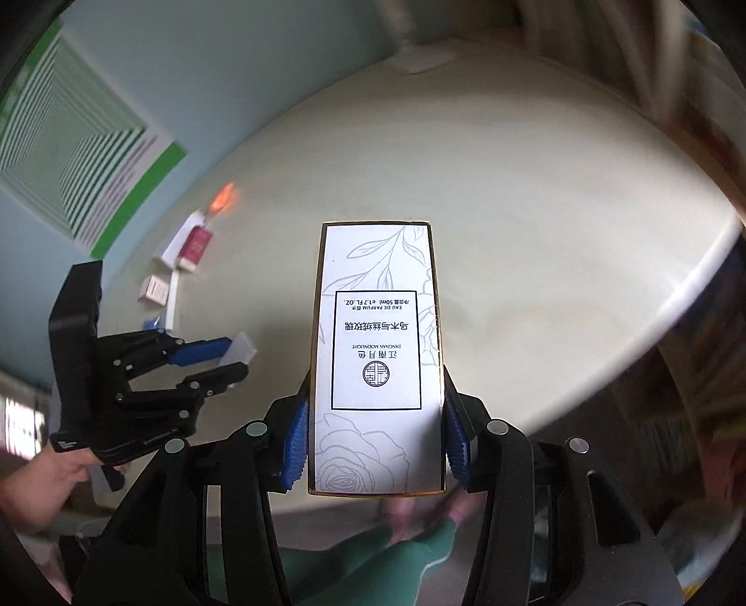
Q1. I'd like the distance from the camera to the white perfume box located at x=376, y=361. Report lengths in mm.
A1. 105 mm

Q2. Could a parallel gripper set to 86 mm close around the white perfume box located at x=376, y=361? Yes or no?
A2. yes

